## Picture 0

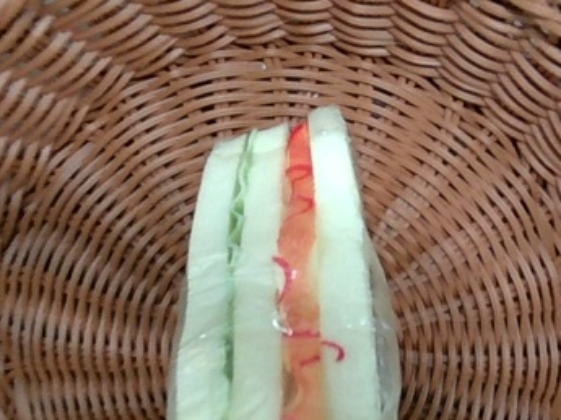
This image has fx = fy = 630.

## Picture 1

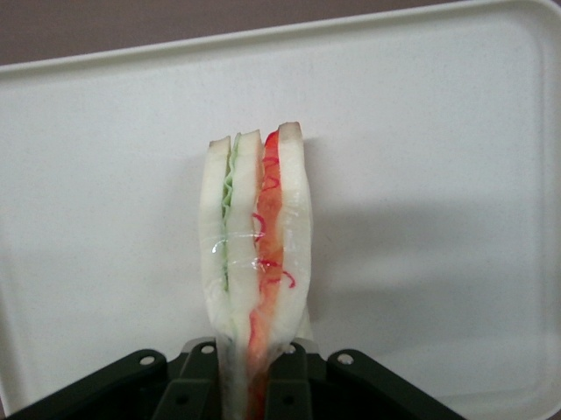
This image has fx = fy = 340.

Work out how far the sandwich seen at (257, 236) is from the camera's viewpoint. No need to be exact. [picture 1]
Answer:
134 millimetres.
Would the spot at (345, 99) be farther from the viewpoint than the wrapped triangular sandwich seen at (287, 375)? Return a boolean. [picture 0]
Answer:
True
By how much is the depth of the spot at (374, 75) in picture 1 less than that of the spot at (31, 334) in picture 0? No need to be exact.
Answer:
39 millimetres.
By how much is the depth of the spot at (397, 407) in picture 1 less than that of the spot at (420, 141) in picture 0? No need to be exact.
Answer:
131 millimetres.
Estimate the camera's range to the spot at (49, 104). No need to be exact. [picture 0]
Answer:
222 millimetres.
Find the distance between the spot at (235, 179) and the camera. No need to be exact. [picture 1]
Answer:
146 millimetres.
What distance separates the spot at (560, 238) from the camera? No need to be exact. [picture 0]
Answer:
219 millimetres.
